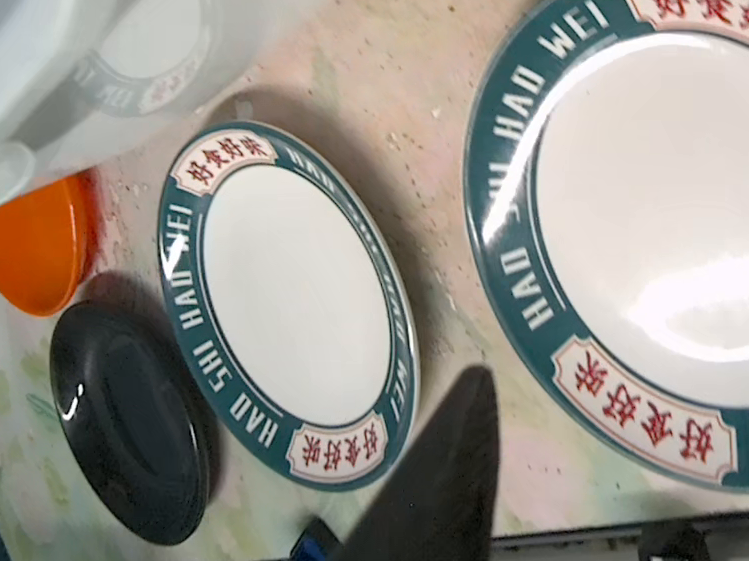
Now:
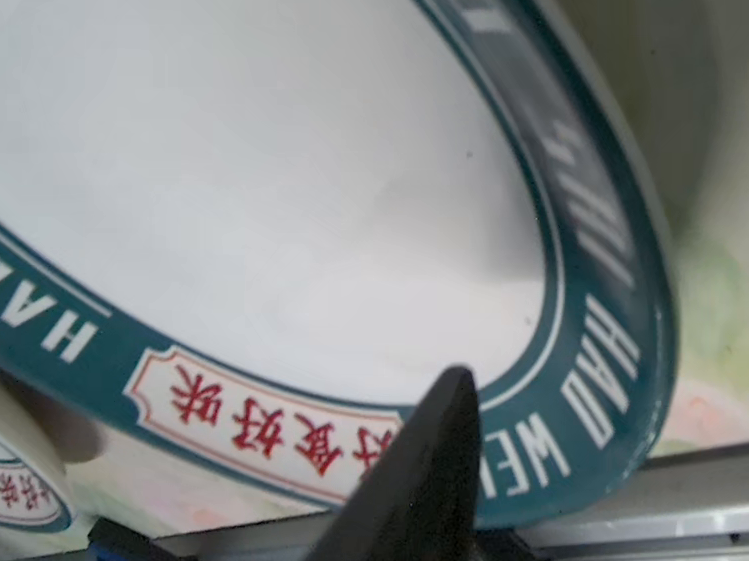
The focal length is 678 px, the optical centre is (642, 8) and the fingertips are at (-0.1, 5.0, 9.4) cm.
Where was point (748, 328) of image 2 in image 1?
out of view
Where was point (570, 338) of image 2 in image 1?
out of view
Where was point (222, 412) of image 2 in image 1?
[602, 389]
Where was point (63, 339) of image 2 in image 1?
[533, 314]
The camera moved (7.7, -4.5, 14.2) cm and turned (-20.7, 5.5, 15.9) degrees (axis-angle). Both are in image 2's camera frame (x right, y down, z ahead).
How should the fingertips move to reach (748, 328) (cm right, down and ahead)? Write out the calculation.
In image 1: out of view, so can't triangulate
Depth ~ 11.1 cm
Right of the camera ~ 1.7 cm
Down from the camera ~ 4.9 cm
Offset = (right, down, depth) - fingertips = (1.7, 4.9, 11.1) - (-0.1, 5.0, 9.4) = (1.8, -0.1, 1.7) cm
Is that point where the fingertips would close? no
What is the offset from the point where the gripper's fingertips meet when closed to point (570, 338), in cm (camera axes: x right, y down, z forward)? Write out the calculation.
In image 1: out of view, so can't triangulate
Depth ~ 10.7 cm
Right of the camera ~ -1.2 cm
Down from the camera ~ 4.9 cm
Offset = (right, down, depth) - fingertips = (-1.2, 4.9, 10.7) - (-0.1, 5.0, 9.4) = (-1.1, -0.1, 1.3) cm
Is that point where the fingertips would close? maybe
